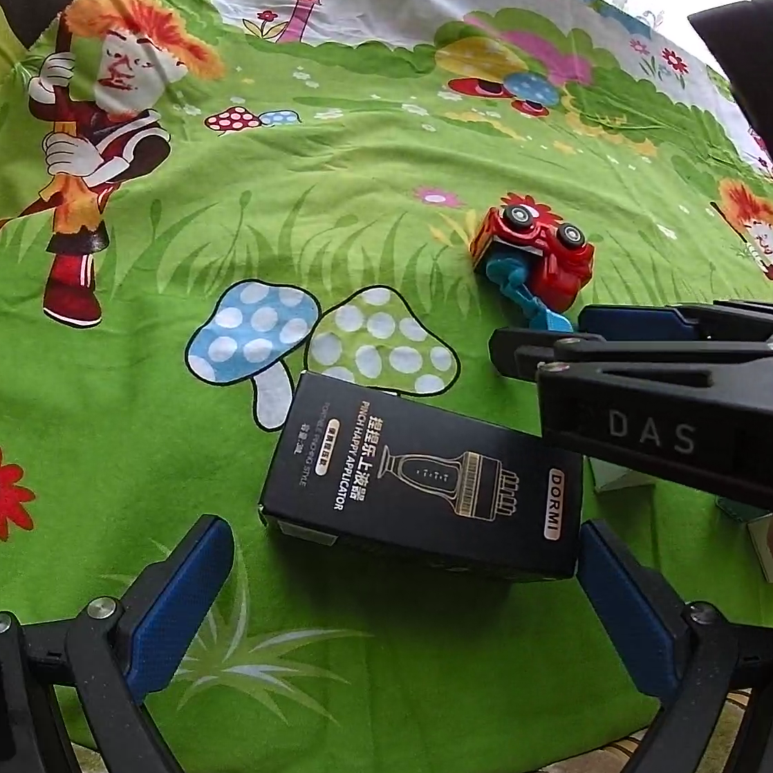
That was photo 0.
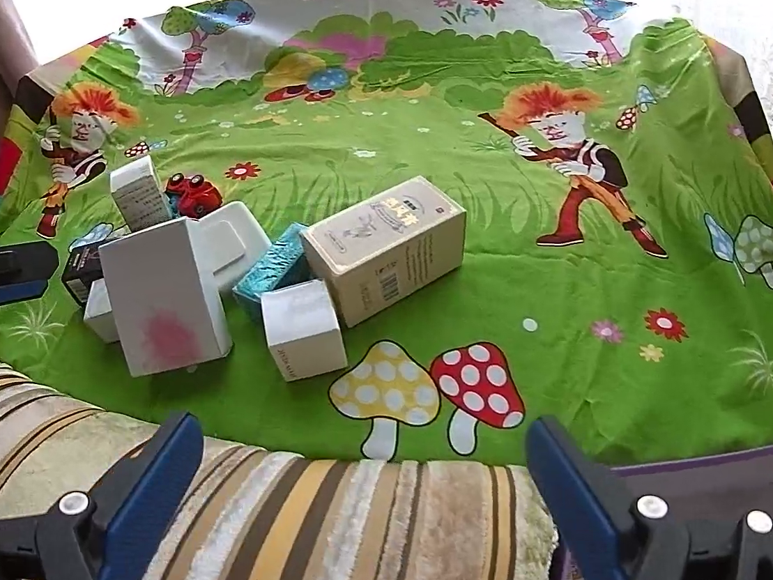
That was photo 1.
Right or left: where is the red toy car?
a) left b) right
a
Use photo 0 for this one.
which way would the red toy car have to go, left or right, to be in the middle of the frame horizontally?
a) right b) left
b
